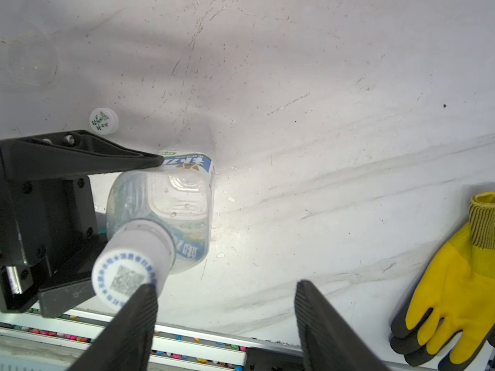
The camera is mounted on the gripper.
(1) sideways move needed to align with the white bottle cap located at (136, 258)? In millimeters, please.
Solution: Close to 38 mm to the left.
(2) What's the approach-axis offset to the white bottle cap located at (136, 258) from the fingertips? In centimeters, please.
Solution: Something like 0.8 cm.
